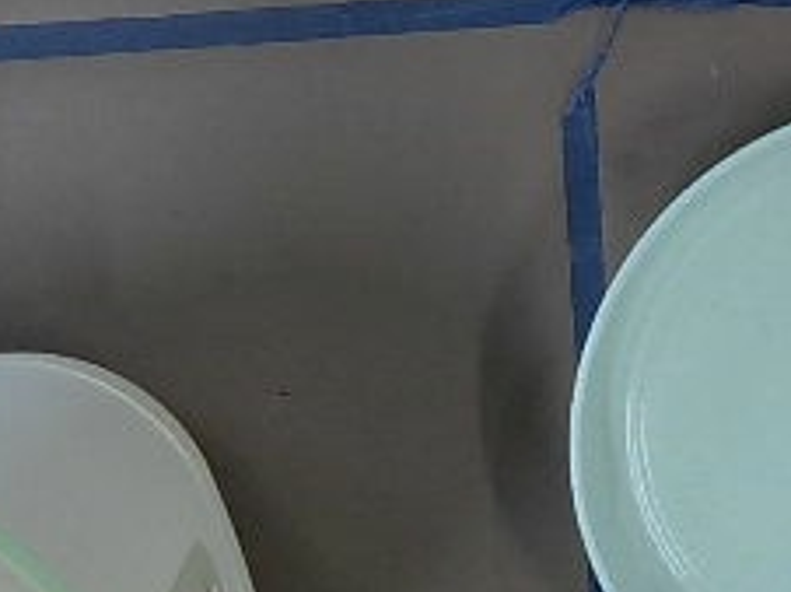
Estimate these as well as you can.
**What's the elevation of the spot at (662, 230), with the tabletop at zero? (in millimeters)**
22 mm

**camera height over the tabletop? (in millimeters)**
465 mm

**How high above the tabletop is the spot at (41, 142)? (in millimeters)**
0 mm

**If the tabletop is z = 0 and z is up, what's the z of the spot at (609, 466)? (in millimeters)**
18 mm

